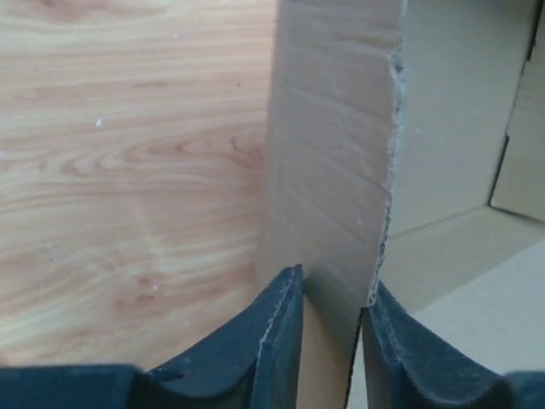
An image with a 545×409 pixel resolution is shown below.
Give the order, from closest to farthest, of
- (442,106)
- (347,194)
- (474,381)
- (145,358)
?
1. (474,381)
2. (347,194)
3. (145,358)
4. (442,106)

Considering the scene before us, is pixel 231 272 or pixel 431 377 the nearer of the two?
pixel 431 377

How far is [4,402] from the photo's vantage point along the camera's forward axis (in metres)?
0.04

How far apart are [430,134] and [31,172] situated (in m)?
0.25

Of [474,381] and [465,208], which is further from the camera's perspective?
[465,208]

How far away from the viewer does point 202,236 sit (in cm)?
32.5

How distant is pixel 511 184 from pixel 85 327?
31.4 cm

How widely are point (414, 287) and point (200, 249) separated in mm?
142

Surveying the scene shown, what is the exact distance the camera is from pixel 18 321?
10.55 inches

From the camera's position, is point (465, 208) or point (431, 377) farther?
point (465, 208)

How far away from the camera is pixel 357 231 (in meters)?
0.13

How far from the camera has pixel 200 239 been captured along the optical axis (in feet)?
1.06

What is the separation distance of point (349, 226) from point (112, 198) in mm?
228

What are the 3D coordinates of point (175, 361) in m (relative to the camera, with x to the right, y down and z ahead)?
(-0.016, 0.026, 0.084)

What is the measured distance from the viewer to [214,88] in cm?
41.5

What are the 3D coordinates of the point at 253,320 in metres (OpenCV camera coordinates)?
(-0.004, 0.024, 0.104)

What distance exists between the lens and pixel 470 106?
1.069 feet

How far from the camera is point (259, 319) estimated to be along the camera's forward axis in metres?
0.10

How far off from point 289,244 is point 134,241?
171mm

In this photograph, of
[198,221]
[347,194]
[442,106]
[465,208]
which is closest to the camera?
[347,194]

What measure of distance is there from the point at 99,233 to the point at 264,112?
0.553 feet

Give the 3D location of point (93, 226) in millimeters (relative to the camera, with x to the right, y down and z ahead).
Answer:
(-106, 14, 312)

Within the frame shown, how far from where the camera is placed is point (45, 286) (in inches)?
11.12
